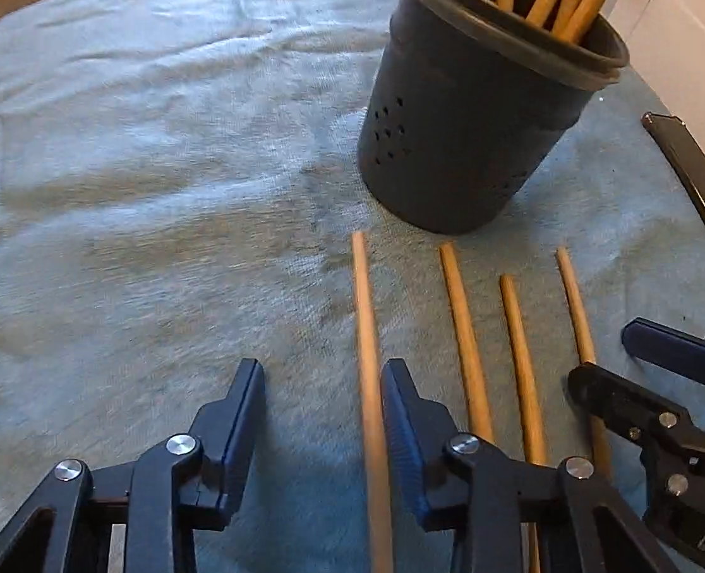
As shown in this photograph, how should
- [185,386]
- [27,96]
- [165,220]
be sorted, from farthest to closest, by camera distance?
1. [27,96]
2. [165,220]
3. [185,386]

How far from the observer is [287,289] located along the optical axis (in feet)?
0.47

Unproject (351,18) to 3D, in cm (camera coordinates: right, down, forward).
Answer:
(0.3, -19.2, 23.2)

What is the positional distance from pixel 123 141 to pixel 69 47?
146 millimetres

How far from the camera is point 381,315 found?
144mm

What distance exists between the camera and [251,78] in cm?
18.8

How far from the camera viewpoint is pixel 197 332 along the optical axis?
0.425 feet

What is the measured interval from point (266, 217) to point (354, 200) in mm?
38

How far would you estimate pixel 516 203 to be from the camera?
179 mm

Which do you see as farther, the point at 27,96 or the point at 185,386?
the point at 27,96

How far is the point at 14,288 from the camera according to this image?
12.0 cm

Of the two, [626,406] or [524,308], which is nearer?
[626,406]

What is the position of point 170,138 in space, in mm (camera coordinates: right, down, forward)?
(-87, -71, 163)

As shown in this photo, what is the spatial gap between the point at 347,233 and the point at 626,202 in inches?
7.31

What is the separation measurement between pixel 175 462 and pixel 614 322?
0.19 metres

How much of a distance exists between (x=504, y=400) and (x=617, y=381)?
0.05 m

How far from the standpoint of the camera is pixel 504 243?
0.549 ft

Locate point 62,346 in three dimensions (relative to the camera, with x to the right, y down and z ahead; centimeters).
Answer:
(-10.9, 2.4, 11.7)

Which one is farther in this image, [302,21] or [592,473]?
[302,21]

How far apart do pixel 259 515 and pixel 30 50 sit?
35.7 centimetres

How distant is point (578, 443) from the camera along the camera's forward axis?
134mm

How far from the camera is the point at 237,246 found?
0.15 meters

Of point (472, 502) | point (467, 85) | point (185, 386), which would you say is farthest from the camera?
point (185, 386)
